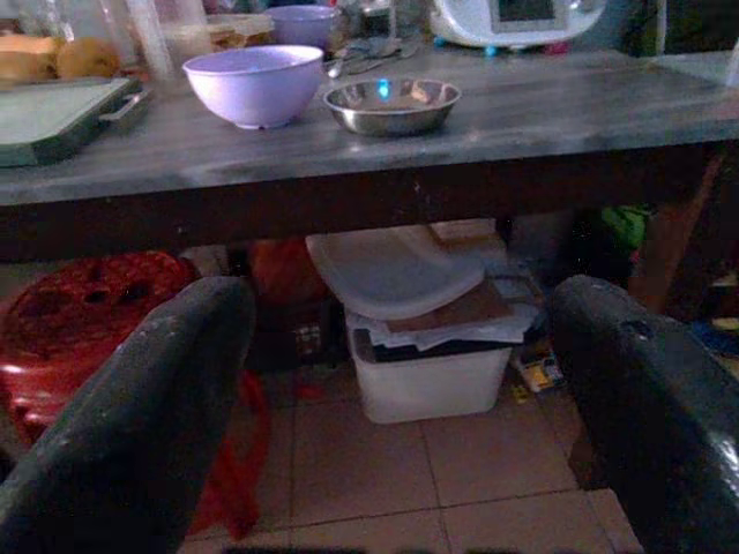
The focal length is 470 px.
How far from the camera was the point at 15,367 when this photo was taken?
21.36 inches

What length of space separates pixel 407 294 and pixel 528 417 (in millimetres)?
405

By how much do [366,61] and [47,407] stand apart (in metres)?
0.620

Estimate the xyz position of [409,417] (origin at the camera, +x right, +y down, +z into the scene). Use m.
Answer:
(0.075, 0.290, 0.985)

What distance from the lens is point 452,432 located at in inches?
38.50

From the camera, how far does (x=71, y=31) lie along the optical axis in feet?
2.445

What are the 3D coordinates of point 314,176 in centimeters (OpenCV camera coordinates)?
(-4.9, -8.6, 38.9)

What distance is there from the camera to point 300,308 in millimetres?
1026

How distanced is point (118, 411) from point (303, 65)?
41.0cm

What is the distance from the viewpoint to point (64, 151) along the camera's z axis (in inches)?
16.07

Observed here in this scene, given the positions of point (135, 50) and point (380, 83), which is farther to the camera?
point (135, 50)

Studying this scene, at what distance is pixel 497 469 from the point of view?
0.904 meters

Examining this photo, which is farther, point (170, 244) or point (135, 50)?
point (135, 50)

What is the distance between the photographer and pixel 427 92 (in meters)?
0.471

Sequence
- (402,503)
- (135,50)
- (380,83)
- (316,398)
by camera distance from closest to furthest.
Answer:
(380,83)
(135,50)
(402,503)
(316,398)

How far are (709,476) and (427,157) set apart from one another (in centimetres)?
35.3

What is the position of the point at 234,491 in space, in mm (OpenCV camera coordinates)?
(-225, 344, 757)

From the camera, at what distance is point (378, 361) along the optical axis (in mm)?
855

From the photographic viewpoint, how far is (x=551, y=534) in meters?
0.797

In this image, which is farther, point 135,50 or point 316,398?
point 316,398

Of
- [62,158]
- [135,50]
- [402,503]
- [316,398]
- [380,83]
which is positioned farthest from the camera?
[316,398]

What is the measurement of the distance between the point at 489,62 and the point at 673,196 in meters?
0.316

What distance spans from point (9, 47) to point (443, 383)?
87.4cm
